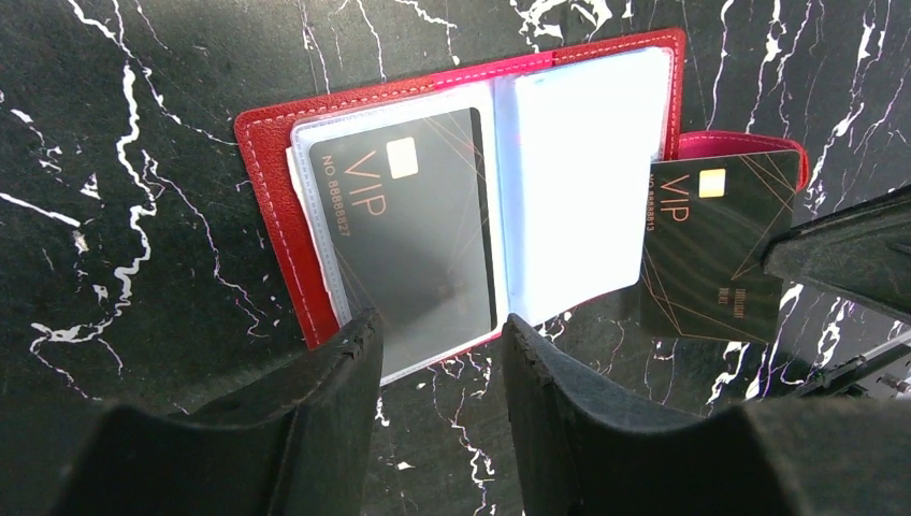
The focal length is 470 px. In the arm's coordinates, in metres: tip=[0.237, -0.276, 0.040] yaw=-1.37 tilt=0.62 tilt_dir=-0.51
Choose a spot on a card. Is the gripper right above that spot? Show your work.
Card: pixel (719, 198)
Spot straight below the gripper: (423, 299)
Gap right in the picture ~ 0.115 m
Gap up in the picture ~ 0.027 m
Picture right, in the arm's axes = (cos(yaw), sin(yaw)) = (cos(-1.37), sin(-1.37)) = (0.199, -0.980)
Picture up, in the arm's axes = (-sin(yaw), cos(yaw)) = (0.980, 0.199)
Move = gap right * picture right + gap up * picture up = 0.115 * (0.199, -0.980) + 0.027 * (0.980, 0.199) = (0.049, -0.107) m
Target = tip + move = (0.237, -0.276) + (0.049, -0.107) = (0.286, -0.383) m
Length of the move = sqrt(0.049**2 + (-0.107)**2) = 0.118 m
Lined up (within 0.02 m)? 0.118 >= 0.02, so no
